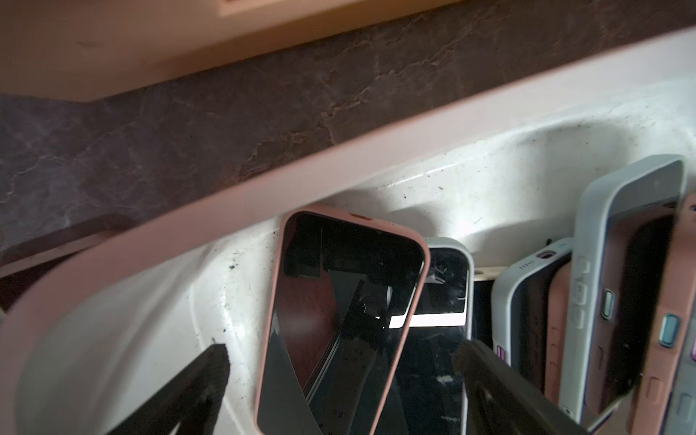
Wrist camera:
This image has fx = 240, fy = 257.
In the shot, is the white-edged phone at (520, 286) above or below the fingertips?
Above.
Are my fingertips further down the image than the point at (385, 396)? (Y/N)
N.
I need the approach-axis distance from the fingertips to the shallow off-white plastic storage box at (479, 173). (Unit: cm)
6.9 cm.
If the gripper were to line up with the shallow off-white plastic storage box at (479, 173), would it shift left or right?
Right.
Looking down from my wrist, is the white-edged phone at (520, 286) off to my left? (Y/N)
N.
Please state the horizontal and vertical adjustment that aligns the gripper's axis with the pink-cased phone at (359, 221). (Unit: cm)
0.6 cm to the right, then 3.3 cm up.
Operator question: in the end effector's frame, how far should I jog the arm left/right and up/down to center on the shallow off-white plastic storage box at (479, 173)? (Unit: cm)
7.5 cm to the right, then 4.6 cm up.
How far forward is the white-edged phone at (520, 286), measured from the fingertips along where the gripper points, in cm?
3.3 cm.
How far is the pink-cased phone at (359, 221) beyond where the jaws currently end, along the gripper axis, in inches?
1.6 in.
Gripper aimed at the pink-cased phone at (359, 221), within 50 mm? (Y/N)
Y.
